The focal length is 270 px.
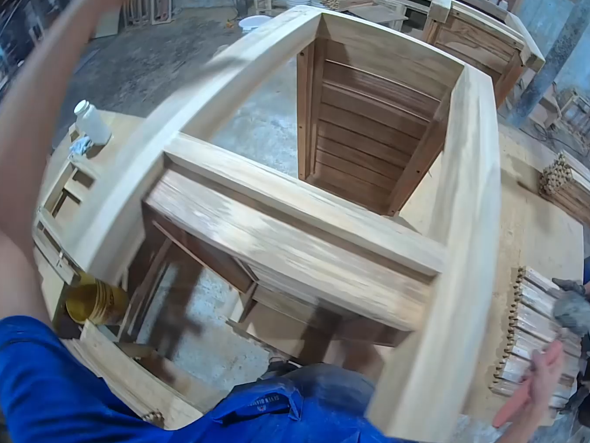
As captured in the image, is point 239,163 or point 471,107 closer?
point 239,163

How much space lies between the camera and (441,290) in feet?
0.474

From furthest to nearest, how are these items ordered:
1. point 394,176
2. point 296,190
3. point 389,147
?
point 394,176
point 389,147
point 296,190

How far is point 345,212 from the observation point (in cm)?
16.6

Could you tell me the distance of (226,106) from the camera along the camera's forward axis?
9.01 inches

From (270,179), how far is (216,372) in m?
1.440

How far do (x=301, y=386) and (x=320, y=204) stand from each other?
0.272m

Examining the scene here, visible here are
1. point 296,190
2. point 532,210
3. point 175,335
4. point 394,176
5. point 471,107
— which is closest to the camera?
point 296,190

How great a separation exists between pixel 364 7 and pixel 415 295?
2.384m

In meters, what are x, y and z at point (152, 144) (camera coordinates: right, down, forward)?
(-0.115, -0.060, 0.186)

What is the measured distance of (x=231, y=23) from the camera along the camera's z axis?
2.634 m

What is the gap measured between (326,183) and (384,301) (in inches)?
23.62

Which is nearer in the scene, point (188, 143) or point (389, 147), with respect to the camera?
point (188, 143)

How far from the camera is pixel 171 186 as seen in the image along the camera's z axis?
0.185 m

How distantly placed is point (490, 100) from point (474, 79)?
4.0 centimetres

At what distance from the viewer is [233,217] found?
0.175m

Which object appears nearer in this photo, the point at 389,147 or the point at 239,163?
the point at 239,163

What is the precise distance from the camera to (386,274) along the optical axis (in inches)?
6.37

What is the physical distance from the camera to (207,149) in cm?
18.1

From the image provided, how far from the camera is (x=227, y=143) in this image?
71.00 inches

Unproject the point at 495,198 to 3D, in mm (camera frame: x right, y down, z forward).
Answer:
(164, -20, 176)

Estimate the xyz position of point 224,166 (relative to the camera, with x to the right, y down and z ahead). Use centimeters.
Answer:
(-4.9, -3.7, 17.6)

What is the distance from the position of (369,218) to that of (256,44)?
226mm
